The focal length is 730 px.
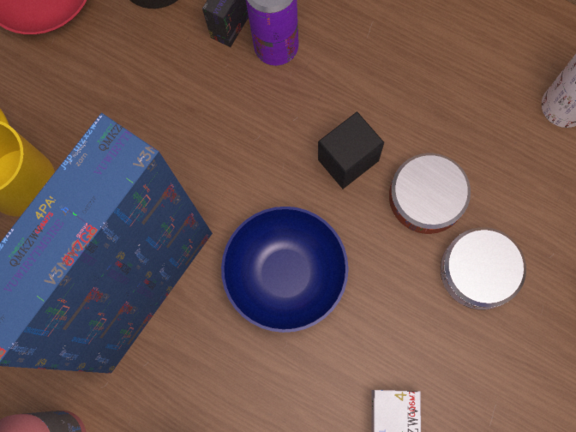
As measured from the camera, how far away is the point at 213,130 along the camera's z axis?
85.3cm

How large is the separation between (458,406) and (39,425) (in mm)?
419

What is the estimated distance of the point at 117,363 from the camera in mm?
794

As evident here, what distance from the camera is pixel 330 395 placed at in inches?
30.77

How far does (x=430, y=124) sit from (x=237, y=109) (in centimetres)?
22.4

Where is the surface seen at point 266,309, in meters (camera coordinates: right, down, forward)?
(-0.024, 0.101, 0.793)

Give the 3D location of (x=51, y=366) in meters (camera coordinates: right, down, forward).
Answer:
(-0.196, 0.124, 0.605)

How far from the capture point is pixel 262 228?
805 mm

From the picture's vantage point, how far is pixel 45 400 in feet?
2.59

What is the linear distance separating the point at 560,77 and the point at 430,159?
0.16m

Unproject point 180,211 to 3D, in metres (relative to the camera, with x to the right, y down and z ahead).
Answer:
(-0.098, -0.004, 0.669)

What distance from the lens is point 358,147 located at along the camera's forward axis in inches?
30.36

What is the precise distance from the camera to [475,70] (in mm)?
859

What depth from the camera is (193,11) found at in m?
0.89

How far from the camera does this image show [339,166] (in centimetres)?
76.9
